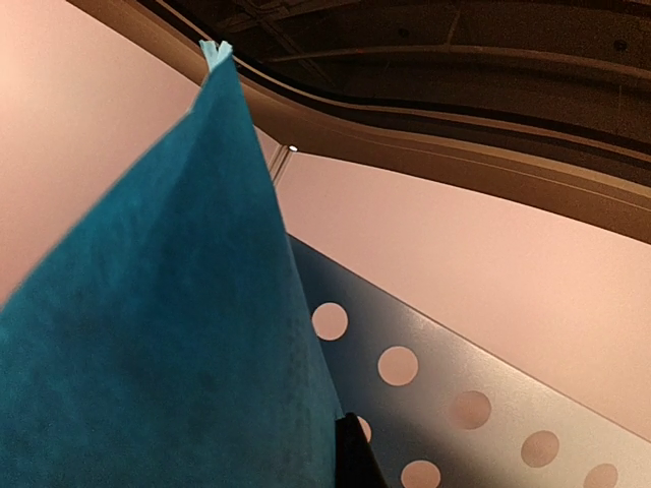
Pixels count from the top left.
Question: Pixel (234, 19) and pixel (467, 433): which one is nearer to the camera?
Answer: pixel (467, 433)

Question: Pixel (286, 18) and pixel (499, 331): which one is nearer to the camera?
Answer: pixel (499, 331)

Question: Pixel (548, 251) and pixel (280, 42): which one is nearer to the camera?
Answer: pixel (548, 251)

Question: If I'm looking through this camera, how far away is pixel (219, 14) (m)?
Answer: 2.72

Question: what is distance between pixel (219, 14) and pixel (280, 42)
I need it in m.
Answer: 0.71

